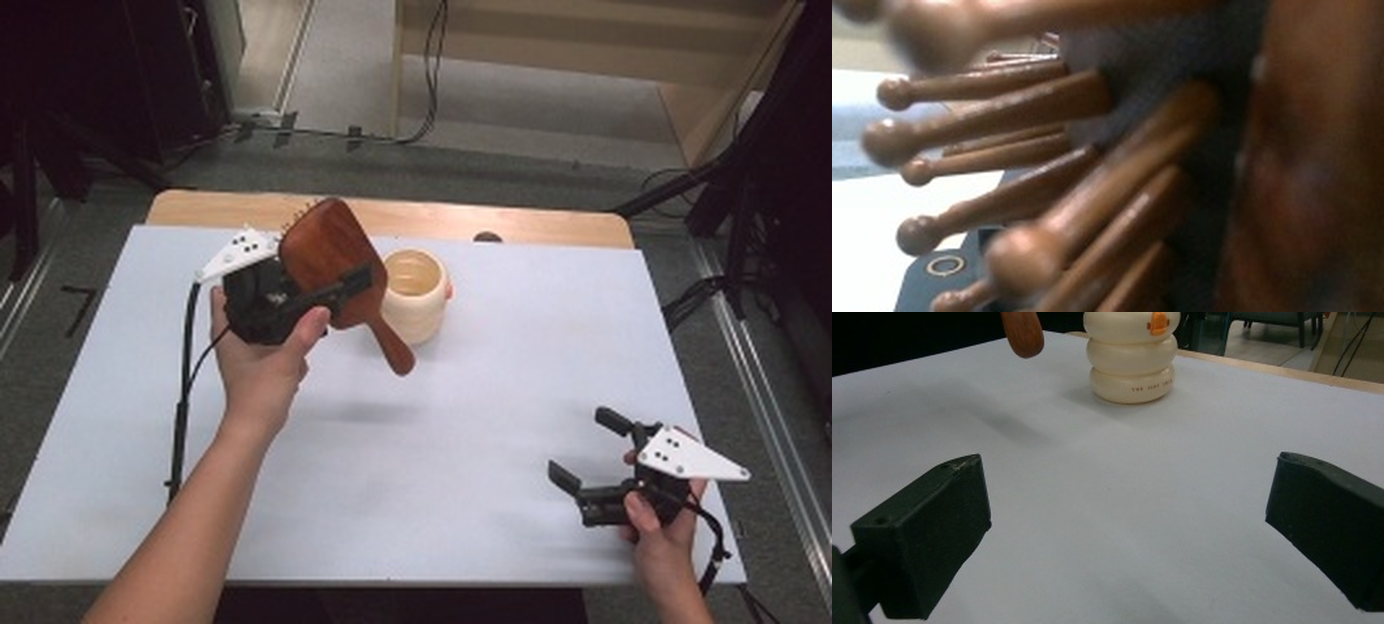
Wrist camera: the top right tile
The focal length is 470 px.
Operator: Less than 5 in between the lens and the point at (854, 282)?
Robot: No.
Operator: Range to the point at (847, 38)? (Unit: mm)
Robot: 1352
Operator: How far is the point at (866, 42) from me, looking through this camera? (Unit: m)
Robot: 1.387
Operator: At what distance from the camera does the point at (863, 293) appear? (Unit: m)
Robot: 0.312
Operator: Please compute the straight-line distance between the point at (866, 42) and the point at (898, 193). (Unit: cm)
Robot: 113.7
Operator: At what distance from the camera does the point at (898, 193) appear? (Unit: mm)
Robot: 445
